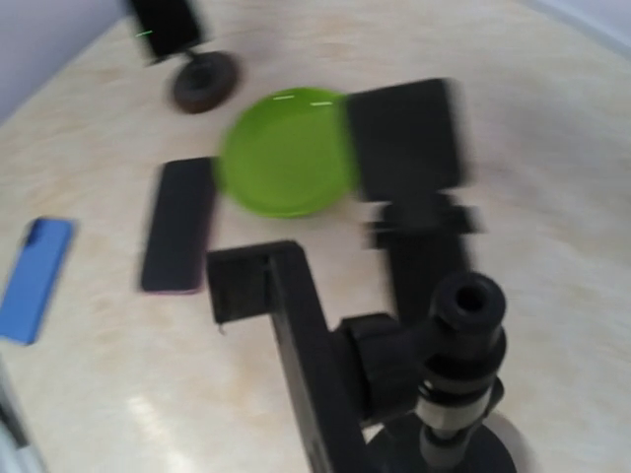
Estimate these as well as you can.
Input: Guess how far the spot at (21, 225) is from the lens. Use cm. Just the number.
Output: 56.2
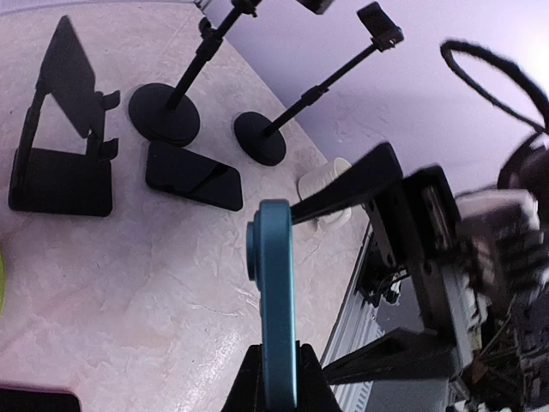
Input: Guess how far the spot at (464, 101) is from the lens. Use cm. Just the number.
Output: 57.2
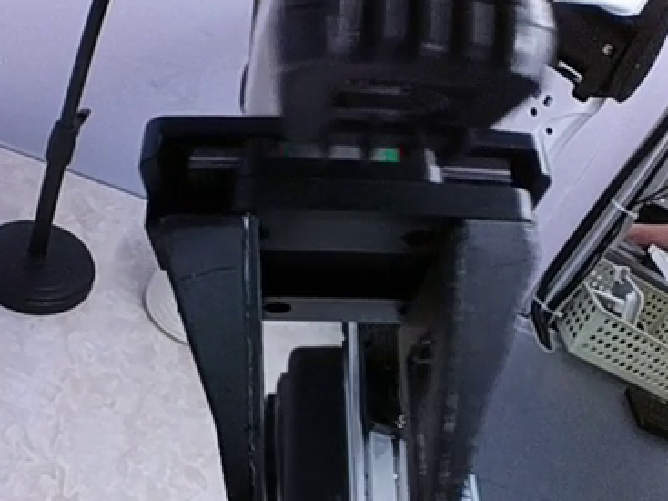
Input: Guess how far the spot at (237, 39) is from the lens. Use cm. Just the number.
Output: 68.8
